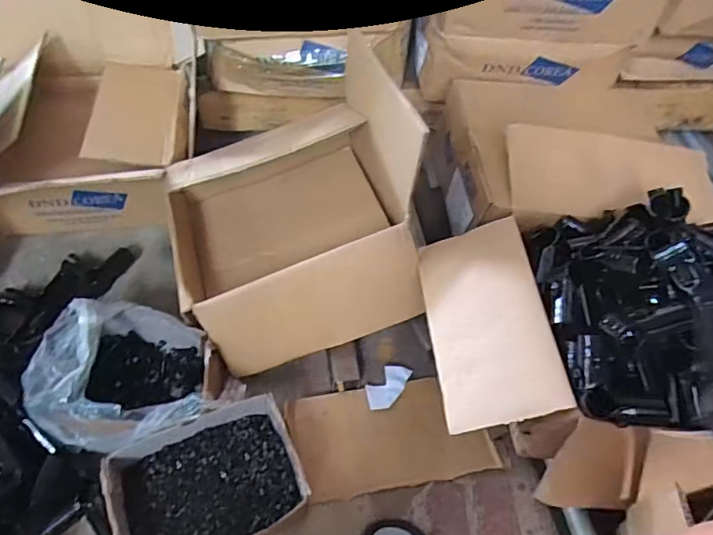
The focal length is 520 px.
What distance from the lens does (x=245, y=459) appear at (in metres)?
0.65

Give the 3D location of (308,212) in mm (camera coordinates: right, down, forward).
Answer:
(-83, -95, 891)

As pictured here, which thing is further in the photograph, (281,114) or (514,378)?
(281,114)

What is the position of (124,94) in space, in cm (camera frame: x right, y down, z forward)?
(-41.1, -30.7, 90.2)

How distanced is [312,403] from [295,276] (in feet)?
0.59

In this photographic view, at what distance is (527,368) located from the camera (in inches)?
22.68

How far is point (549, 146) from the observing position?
0.77 metres

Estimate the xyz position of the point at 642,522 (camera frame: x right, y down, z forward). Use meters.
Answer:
(0.294, 0.263, 0.552)

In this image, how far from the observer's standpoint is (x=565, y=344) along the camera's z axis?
579mm

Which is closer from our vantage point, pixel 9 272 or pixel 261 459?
pixel 261 459

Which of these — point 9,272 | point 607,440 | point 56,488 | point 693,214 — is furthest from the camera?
point 9,272

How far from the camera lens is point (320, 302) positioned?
0.74m

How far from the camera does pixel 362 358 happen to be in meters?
0.81

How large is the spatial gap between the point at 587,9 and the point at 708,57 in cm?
33.5

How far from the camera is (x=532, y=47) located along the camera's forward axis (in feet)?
2.74

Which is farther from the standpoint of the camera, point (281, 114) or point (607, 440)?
point (281, 114)

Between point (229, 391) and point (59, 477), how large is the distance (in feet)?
0.74

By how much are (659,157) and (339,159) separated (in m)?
0.49

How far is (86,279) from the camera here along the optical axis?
2.567ft

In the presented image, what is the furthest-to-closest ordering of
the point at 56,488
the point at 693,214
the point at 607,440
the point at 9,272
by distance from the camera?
1. the point at 9,272
2. the point at 693,214
3. the point at 56,488
4. the point at 607,440

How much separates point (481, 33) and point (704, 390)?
584 mm

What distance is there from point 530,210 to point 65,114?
80.8 centimetres

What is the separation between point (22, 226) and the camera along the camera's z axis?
0.86 meters
